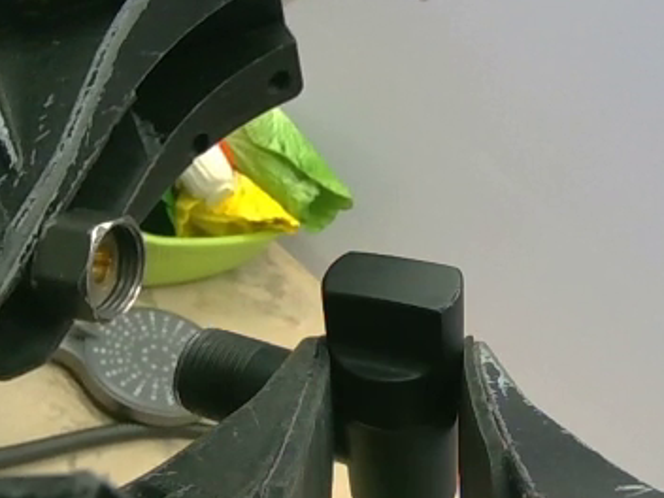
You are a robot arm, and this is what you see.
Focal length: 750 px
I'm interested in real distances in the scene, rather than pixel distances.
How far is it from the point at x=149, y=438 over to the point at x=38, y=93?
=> Roughly 436 mm in a straight line.
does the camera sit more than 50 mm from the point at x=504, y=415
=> yes
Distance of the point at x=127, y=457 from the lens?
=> Close to 543 mm.
